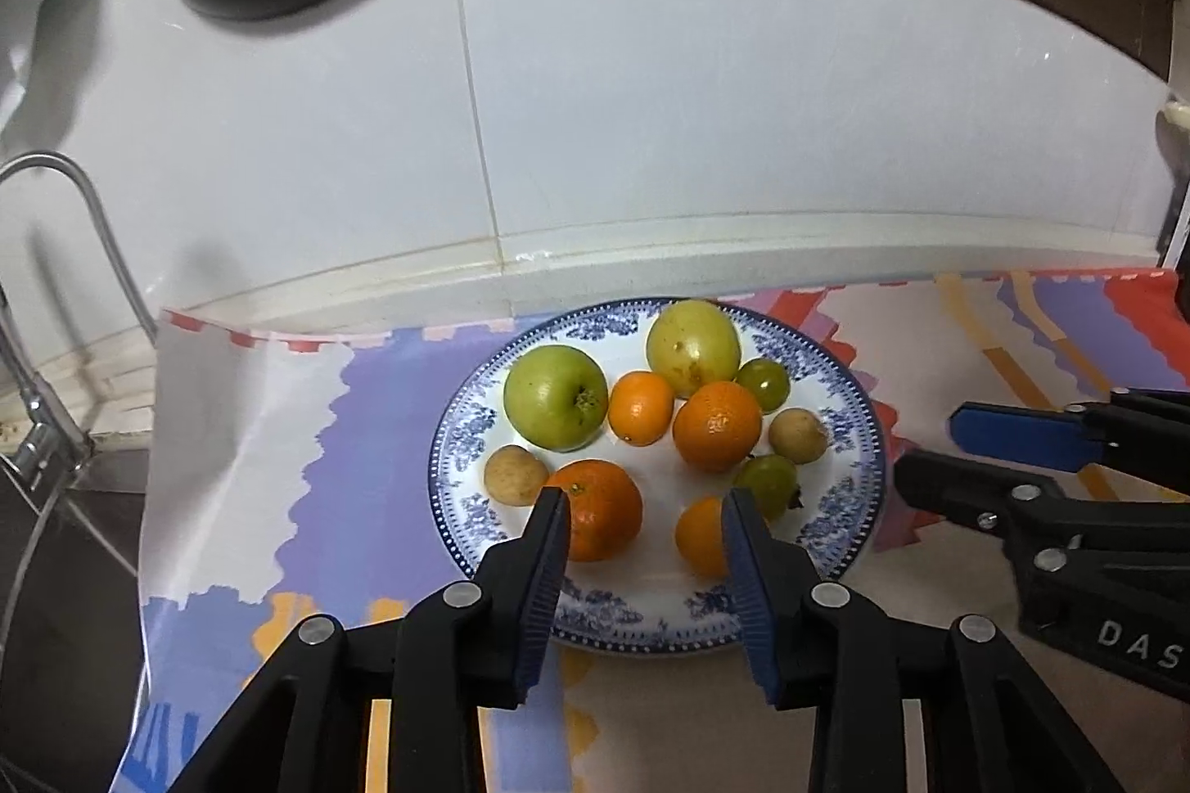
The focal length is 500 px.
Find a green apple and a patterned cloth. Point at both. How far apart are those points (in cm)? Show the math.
Green apple: pixel (553, 395), depth ≈ 21.8 cm
Patterned cloth: pixel (290, 451), depth ≈ 24.8 cm
Gap in the image plane ≈ 18.0 cm
Depth gap = 24.8 − 21.8 = 3.0 cm
Straight-line distance = √(gap in the image plane² + depth gap²) = √(18.0² + 3.0²) = 18.2 cm
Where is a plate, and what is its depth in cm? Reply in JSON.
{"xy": [635, 602], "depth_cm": 17.3}
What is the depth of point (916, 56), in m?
0.241
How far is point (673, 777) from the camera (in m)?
0.127
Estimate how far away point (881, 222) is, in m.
0.320
